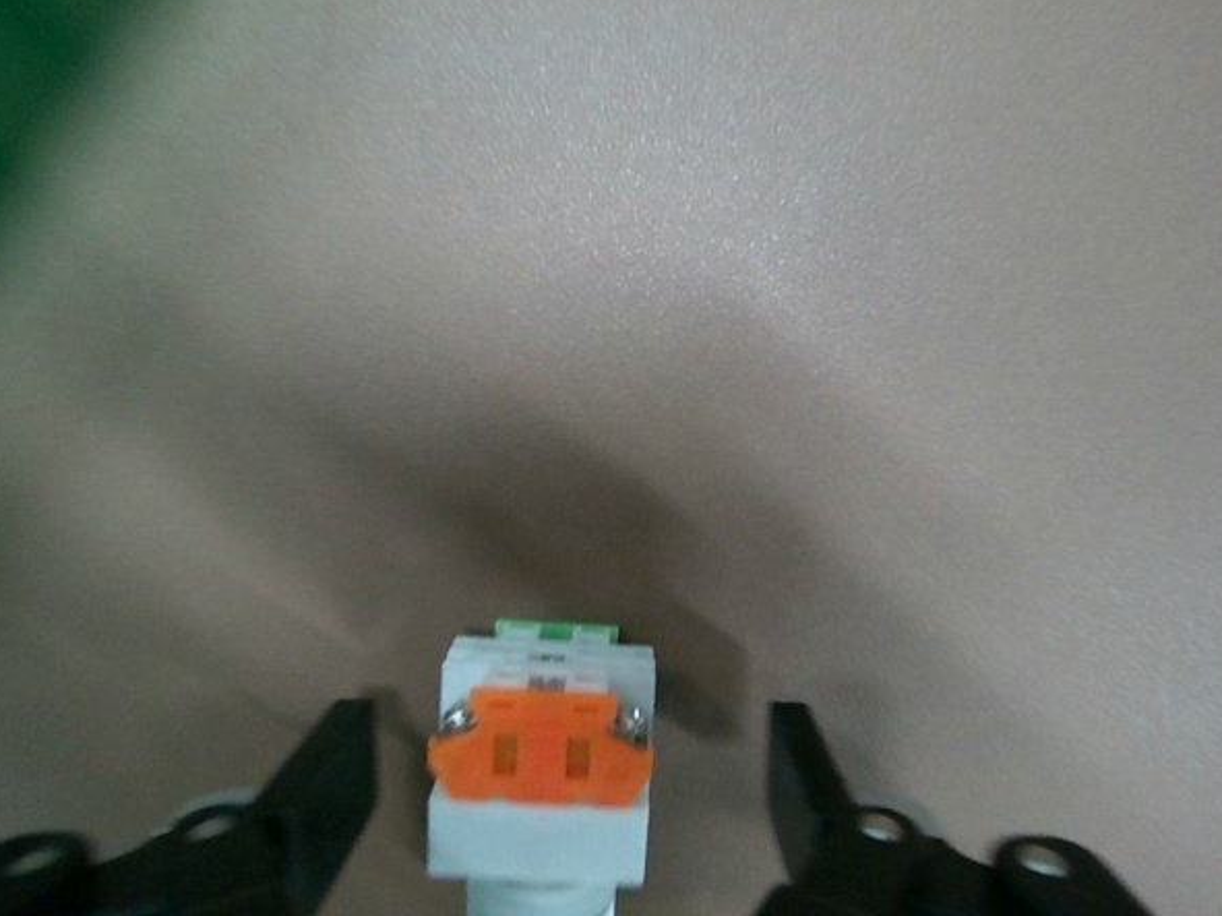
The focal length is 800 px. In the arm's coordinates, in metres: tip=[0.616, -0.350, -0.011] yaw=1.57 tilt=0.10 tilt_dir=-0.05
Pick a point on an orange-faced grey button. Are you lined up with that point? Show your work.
Orange-faced grey button: pixel (540, 764)
Spot straight below the gripper: (572, 731)
Error right in the image: about -0.003 m
Error up in the image: about 0.008 m (measured parallel to the ground, though from here the point appears below the landing spot)
Image right, in the arm's axes = (cos(yaw), sin(yaw)) = (cos(1.57), sin(1.57)) = (0.001, 1.000)
Image up, in the arm's axes = (-sin(yaw), cos(yaw)) = (-1.000, 0.001)
Move = error right * image right + error up * image up = -0.003 * (0.001, 1.000) + 0.008 * (-1.000, 0.001) = (-0.008, -0.003) m
Target = tip + move = (0.616, -0.350) + (-0.008, -0.003) = (0.608, -0.353) m
Length of the move = sqrt((-0.008)^2 + (-0.003)^2) = 0.009 m
Lined up (within 0.02 m)? 0.009 < 0.02, so yes
